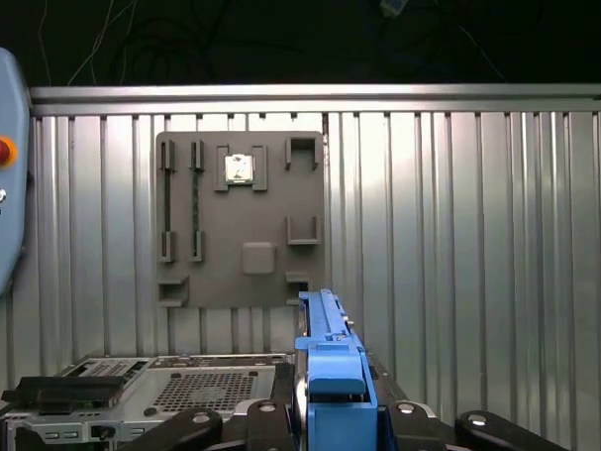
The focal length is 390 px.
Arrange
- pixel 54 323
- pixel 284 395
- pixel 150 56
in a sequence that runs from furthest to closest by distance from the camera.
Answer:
pixel 150 56 → pixel 54 323 → pixel 284 395

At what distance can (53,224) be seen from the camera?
486 millimetres

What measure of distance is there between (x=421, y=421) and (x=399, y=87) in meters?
0.47

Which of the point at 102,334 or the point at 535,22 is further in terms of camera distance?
the point at 535,22

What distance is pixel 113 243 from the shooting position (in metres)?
0.49

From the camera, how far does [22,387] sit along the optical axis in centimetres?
33.8

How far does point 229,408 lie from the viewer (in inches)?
13.19

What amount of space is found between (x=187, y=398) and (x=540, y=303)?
0.45 metres

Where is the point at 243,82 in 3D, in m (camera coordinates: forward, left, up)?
(1.340, 0.197, 0.489)

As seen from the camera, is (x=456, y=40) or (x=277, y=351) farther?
(x=456, y=40)

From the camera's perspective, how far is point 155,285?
0.49 metres

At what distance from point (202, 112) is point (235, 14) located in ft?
3.36

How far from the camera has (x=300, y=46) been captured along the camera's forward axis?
1.34 m

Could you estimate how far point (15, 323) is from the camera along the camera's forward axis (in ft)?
1.58

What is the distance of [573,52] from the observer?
1.40m

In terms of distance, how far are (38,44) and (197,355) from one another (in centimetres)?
137.4

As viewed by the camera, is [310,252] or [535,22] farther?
[535,22]

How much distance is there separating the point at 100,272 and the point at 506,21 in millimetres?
1539

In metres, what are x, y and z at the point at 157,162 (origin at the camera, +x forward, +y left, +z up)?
(0.462, 0.169, 0.075)

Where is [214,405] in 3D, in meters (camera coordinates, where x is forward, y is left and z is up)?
(0.342, 0.076, -0.159)

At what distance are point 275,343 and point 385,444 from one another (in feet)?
1.30

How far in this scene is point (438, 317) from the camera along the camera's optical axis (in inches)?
19.89

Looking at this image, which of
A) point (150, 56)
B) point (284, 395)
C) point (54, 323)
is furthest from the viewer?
point (150, 56)
